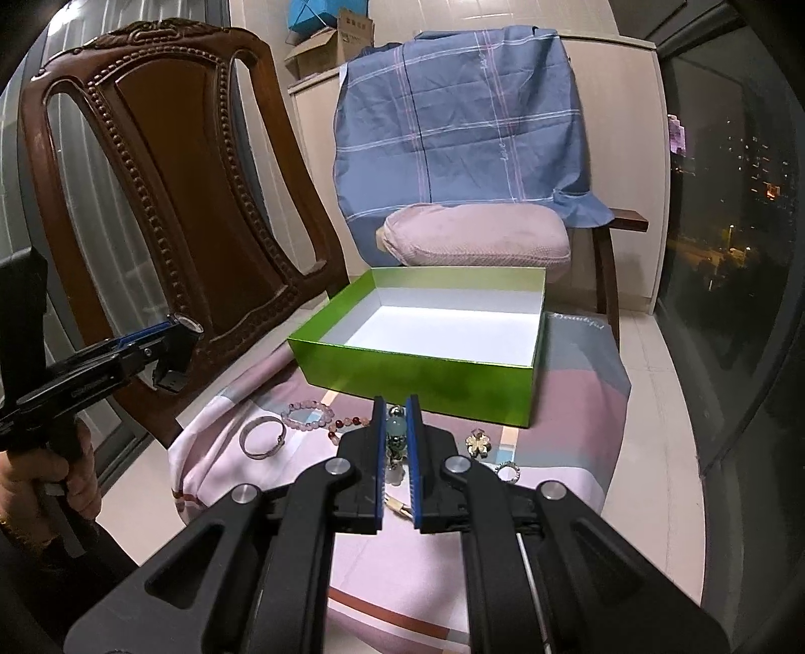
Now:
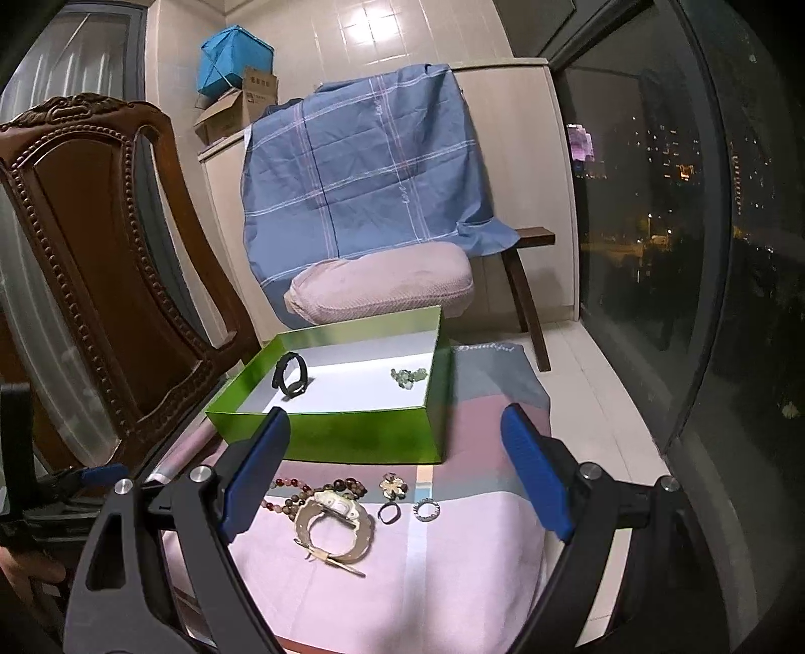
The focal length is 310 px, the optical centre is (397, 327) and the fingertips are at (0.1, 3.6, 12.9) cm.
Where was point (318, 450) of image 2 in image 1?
[401, 392]
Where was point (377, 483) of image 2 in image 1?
[462, 437]
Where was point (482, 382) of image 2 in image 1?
[574, 354]
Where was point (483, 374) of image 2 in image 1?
[575, 346]
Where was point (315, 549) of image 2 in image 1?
[390, 498]
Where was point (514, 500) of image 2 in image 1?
[590, 480]
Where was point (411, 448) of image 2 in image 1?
[499, 407]
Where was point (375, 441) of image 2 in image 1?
[464, 394]
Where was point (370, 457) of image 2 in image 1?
[456, 409]
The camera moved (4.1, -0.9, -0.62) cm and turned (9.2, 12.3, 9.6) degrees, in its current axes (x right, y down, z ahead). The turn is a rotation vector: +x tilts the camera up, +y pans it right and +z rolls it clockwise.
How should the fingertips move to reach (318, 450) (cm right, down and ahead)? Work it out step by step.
Same point in image 1: (401, 392)
Lens distortion: too large to triangulate
Estimated depth ≈ 29.5 cm
Right of the camera ≈ -8.2 cm
Down from the camera ≈ 12.7 cm
Offset = (right, down, depth) − fingertips = (-8.2, 12.7, 29.5) − (0.1, 3.6, 12.9) = (-8.3, 9.1, 16.6) cm
Is that point where the fingertips would close? no
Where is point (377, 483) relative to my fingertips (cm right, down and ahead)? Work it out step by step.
Same point in image 1: (462, 437)
Lens distortion: too large to triangulate
Estimated depth ≈ 26.8 cm
Right of the camera ≈ -1.9 cm
Down from the camera ≈ 14.8 cm
Offset = (right, down, depth) − fingertips = (-1.9, 14.8, 26.8) − (0.1, 3.6, 12.9) = (-2.0, 11.2, 13.9) cm
Is that point where the fingertips would close? no
